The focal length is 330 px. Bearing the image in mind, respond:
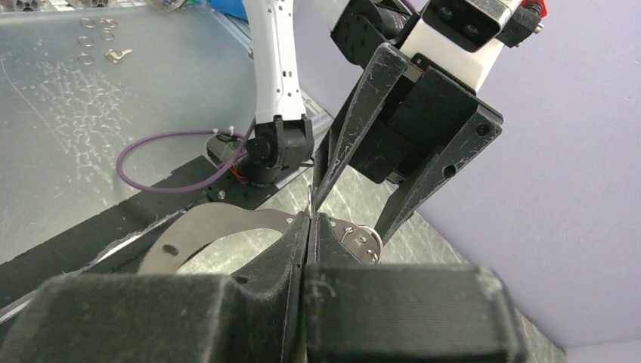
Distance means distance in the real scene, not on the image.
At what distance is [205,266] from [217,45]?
52.1 centimetres

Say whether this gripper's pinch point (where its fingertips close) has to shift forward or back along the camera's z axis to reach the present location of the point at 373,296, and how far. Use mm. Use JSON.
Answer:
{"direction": "back", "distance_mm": 117}

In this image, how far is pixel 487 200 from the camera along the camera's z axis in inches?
27.20

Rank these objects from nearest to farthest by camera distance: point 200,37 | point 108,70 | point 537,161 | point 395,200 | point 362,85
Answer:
point 362,85 < point 395,200 < point 108,70 < point 537,161 < point 200,37

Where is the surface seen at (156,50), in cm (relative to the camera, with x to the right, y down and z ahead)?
(-33.6, -25.6, 64.3)

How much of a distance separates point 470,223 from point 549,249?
0.516 feet

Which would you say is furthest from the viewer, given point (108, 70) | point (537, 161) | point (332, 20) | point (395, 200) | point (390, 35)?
point (537, 161)

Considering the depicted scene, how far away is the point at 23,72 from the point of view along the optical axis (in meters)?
0.48

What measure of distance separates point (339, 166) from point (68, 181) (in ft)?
1.35

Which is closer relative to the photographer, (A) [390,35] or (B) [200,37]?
(A) [390,35]

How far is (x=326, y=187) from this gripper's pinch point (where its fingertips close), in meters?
0.06

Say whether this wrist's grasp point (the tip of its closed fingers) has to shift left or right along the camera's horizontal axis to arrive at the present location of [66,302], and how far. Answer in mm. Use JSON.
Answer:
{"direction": "left", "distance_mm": 20}

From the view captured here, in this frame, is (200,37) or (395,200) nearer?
(395,200)

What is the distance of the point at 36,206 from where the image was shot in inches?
15.50

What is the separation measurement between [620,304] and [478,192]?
1.150 feet

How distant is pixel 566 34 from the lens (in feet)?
1.64

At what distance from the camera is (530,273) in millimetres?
720

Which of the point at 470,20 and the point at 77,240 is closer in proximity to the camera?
the point at 470,20

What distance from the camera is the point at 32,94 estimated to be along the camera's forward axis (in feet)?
1.54

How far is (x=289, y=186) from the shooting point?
0.62m

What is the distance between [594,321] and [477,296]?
3.010ft

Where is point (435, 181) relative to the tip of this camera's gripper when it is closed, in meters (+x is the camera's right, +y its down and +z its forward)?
(0.076, -0.017, 0.063)

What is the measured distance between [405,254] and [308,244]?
0.60 metres

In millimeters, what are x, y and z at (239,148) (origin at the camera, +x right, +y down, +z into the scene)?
(-150, -54, 564)

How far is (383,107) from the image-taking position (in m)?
0.23

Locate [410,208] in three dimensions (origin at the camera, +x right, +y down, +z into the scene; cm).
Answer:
(5.4, 1.8, 21.0)

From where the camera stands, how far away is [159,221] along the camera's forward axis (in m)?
0.45
